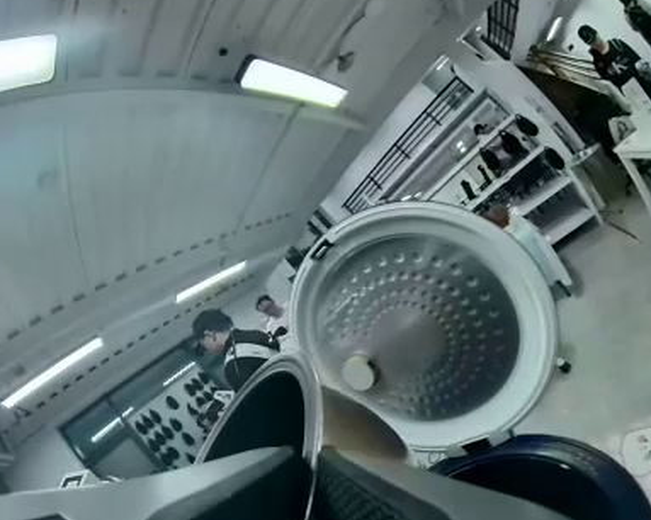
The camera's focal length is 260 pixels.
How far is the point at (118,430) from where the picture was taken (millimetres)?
2664 mm

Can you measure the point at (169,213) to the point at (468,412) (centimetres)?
275 cm

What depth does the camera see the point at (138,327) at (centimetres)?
323 cm

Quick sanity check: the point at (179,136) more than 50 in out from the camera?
Yep

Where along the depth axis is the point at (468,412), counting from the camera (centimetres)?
22 cm

